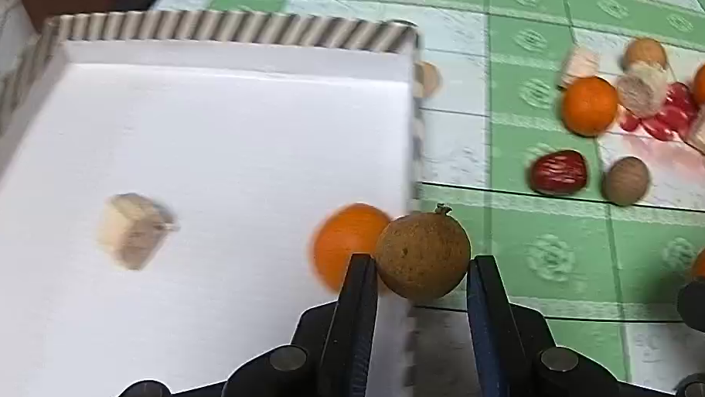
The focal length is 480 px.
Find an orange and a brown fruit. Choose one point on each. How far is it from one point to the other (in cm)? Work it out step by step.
Orange: pixel (354, 230), depth: about 16.1 cm
Brown fruit: pixel (423, 254), depth: about 11.3 cm
Difference across the image: about 2.3 cm
Depth difference = 16.1 - 11.3 = 4.8 cm
Total distance = sqrt(difference across the image^2 + depth difference^2) = sqrt(2.3^2 + 4.8^2) = 5.3 cm
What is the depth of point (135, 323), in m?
0.156
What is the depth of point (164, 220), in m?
0.181
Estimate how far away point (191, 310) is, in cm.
16.4
